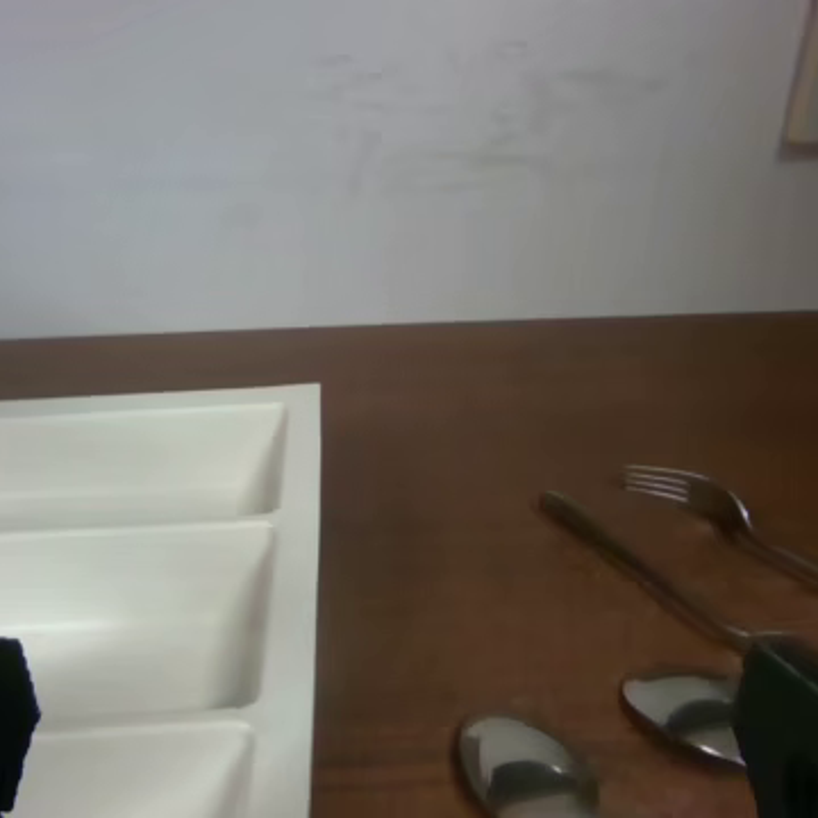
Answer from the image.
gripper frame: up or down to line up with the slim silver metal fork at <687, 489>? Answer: It's down in the gripper's frame.
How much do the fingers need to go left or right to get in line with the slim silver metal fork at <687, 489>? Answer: 0.171 m right or so.
